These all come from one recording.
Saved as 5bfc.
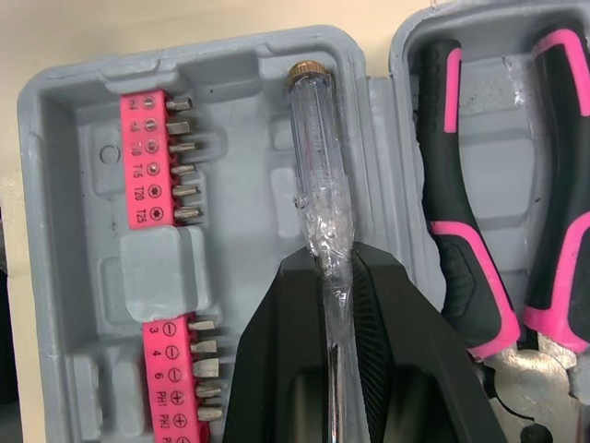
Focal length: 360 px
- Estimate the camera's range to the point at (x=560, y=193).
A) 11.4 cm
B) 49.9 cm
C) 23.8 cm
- A) 11.4 cm
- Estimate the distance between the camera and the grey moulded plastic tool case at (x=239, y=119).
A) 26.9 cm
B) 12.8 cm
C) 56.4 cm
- B) 12.8 cm
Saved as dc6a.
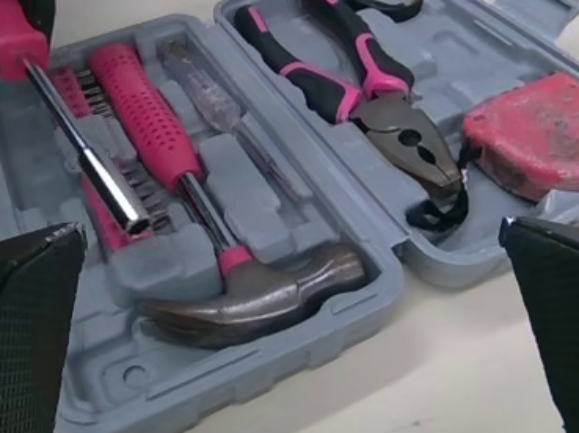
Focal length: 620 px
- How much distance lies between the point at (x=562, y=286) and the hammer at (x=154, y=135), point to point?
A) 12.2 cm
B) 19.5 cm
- B) 19.5 cm
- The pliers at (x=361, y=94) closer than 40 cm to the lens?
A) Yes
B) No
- A) Yes
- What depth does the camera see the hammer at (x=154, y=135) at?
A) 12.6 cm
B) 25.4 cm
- B) 25.4 cm
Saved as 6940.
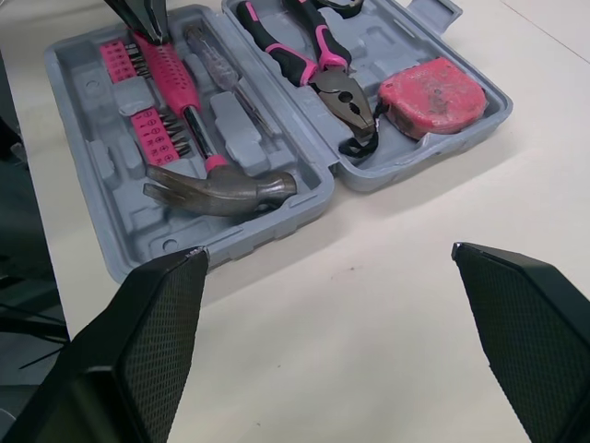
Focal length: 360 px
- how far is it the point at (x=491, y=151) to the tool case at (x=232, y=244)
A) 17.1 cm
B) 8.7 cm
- A) 17.1 cm
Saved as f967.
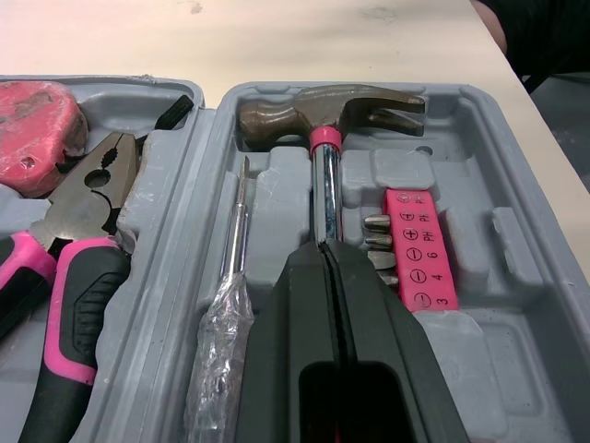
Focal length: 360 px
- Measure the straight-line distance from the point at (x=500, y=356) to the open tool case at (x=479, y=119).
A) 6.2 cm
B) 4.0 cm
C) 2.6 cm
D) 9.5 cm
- D) 9.5 cm
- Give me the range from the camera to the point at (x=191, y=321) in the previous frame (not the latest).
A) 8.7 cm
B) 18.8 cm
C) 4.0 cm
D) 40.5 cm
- A) 8.7 cm
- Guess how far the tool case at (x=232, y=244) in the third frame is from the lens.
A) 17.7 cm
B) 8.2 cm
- A) 17.7 cm
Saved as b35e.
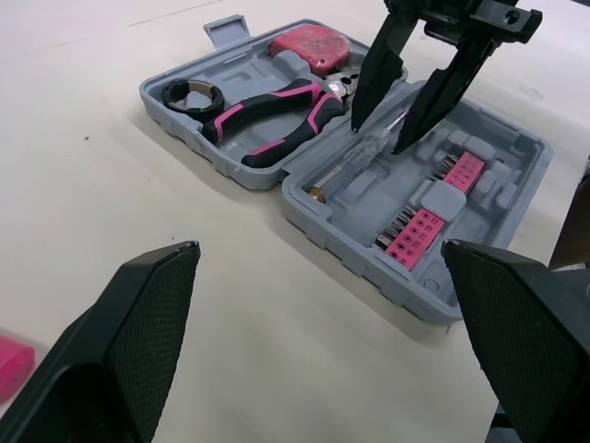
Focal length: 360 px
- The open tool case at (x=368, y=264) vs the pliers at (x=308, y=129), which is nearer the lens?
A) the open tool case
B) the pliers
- A) the open tool case
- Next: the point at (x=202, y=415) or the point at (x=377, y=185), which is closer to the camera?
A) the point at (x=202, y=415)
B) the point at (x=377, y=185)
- A) the point at (x=202, y=415)
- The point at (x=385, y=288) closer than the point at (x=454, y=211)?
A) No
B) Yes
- B) Yes
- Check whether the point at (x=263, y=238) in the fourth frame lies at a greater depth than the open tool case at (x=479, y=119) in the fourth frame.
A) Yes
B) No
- B) No
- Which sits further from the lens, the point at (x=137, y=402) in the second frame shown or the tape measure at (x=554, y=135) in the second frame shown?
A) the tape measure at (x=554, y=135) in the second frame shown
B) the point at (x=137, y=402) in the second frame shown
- A) the tape measure at (x=554, y=135) in the second frame shown
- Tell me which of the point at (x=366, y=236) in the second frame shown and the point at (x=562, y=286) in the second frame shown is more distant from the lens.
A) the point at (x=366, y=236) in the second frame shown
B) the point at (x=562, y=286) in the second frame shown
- A) the point at (x=366, y=236) in the second frame shown
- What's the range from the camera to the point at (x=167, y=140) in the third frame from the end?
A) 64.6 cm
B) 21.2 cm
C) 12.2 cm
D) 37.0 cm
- B) 21.2 cm
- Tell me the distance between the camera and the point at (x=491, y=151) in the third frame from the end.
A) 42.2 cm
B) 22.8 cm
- B) 22.8 cm
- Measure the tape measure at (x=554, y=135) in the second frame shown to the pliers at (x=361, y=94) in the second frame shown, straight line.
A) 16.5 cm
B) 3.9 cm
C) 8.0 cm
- C) 8.0 cm
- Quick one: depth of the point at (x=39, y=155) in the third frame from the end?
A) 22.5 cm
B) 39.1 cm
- A) 22.5 cm
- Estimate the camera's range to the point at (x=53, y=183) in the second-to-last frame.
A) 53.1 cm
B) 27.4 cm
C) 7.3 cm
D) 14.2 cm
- D) 14.2 cm
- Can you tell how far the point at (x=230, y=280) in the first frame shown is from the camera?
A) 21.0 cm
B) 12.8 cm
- B) 12.8 cm
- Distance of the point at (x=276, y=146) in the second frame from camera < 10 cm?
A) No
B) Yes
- A) No
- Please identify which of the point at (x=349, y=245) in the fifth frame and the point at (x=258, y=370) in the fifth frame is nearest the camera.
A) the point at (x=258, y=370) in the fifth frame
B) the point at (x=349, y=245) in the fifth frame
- A) the point at (x=258, y=370) in the fifth frame
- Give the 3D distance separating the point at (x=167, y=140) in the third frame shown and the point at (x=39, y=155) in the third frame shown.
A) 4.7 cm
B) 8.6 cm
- B) 8.6 cm
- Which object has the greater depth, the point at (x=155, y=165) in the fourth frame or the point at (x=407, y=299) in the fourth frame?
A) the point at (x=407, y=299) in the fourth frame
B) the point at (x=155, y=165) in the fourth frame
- B) the point at (x=155, y=165) in the fourth frame
